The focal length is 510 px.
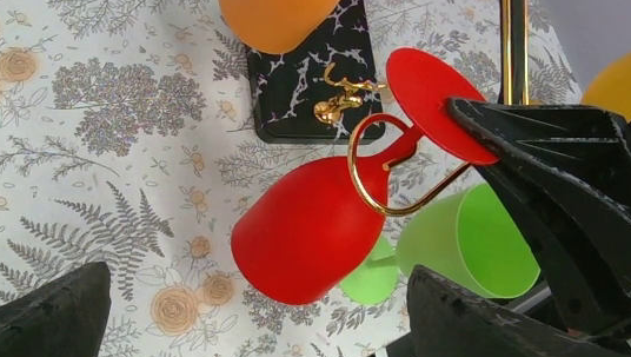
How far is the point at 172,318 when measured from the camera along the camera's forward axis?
40.2 cm

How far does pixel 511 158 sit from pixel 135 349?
30.5cm

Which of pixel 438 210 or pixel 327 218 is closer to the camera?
pixel 327 218

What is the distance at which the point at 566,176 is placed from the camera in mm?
237

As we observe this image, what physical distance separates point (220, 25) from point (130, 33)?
91mm

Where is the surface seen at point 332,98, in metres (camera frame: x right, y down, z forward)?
(0.015, -0.078, 0.508)

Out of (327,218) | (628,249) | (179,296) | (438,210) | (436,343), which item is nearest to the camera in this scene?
(436,343)

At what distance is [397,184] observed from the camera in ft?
1.813

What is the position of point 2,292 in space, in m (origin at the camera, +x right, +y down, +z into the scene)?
(-0.232, 0.084, 0.347)

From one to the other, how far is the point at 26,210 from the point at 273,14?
0.784 ft

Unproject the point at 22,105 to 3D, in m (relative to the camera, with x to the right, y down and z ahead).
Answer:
(-0.237, -0.059, 0.388)

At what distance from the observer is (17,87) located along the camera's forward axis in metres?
0.390

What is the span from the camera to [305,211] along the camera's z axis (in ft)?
1.006

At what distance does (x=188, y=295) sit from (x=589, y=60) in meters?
0.667

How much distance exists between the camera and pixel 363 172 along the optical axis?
0.955 ft

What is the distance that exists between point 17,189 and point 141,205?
0.097 m

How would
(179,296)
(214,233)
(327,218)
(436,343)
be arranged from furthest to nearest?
1. (214,233)
2. (179,296)
3. (327,218)
4. (436,343)

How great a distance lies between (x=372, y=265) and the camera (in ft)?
1.655

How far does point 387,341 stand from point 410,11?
15.11 inches

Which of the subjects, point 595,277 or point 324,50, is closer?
point 595,277

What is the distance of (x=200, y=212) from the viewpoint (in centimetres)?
43.8

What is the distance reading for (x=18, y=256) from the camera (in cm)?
35.8
